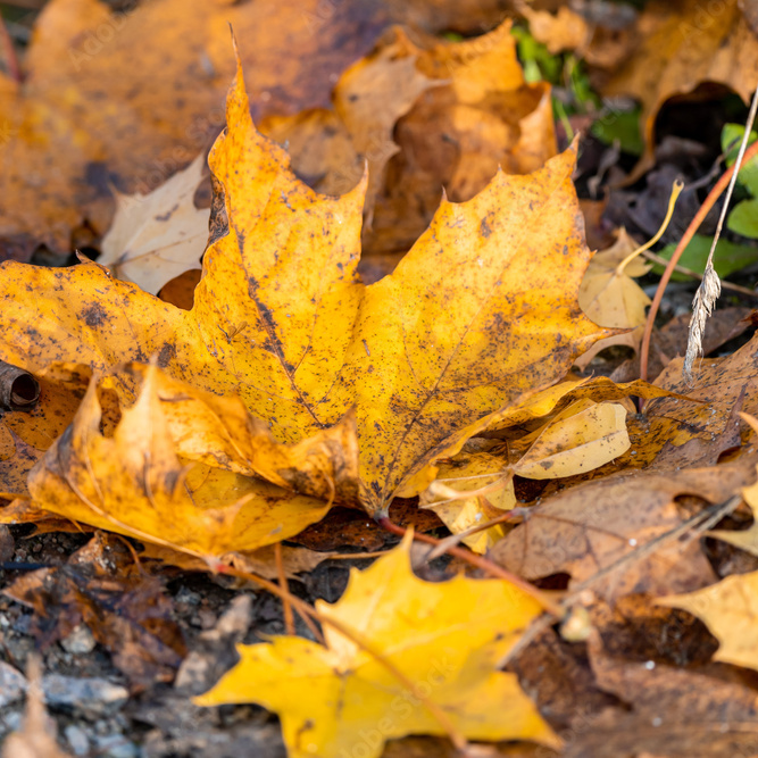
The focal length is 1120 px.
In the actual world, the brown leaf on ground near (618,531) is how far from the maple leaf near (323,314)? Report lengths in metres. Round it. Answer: 0.08 meters.
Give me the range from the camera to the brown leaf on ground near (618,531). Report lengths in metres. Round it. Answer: 0.22 meters.
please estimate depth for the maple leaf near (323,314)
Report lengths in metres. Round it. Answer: 0.25 meters.
